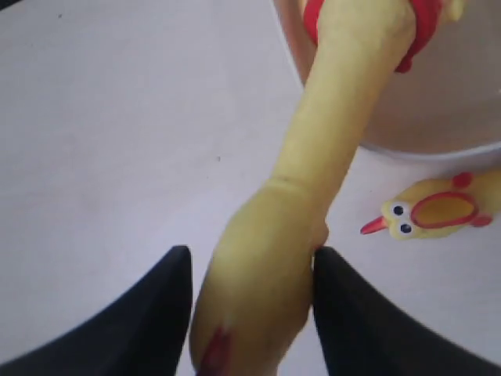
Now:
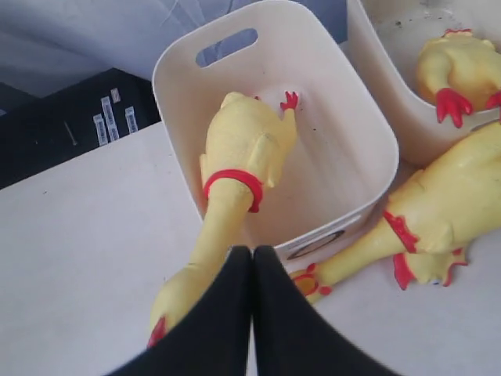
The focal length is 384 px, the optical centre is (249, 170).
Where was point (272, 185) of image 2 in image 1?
[457, 14]
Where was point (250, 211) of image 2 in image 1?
[398, 68]
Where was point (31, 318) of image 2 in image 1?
[45, 185]
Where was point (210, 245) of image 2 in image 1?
[326, 135]
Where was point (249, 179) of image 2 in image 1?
out of view
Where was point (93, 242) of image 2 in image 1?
[120, 96]
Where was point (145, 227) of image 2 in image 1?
[190, 82]
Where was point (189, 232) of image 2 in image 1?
[255, 96]
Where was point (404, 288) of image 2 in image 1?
out of view
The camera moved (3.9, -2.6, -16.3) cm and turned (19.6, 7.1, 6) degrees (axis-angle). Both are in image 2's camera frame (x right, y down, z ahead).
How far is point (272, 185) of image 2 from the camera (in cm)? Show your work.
Match in image 1: (457, 14)
Lens distortion: small
Without the rotation = (457, 14) rotated by (-19.6, -7.1, -6) degrees = (377, 142)
Disparity in x = 377 - 272 = 105 px
Pixels from centre = 377 - 249 = 128 px
Depth = (focal length * move right - pixels from centre * move ahead) / disparity = (384 * 3.9 - 128 * (-16.3)) / 105 = (1497.6 - (-2086.4)) / 105 = 3584 / 105 = 34.1 cm
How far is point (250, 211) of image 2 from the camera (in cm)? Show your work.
Match in image 1: (398, 68)
Lens distortion: small
Without the rotation = (398, 68) rotated by (-19.6, -7.1, -6) degrees = (337, 191)
Disparity in x = 337 - 250 = 87 px
Pixels from centre = 337 - 249 = 88 px
Depth = (focal length * move right - pixels from centre * move ahead) / disparity = (384 * 3.9 - 88 * (-16.3)) / 87 = (1497.6 - (-1434.4)) / 87 = 2932 / 87 = 33.7 cm
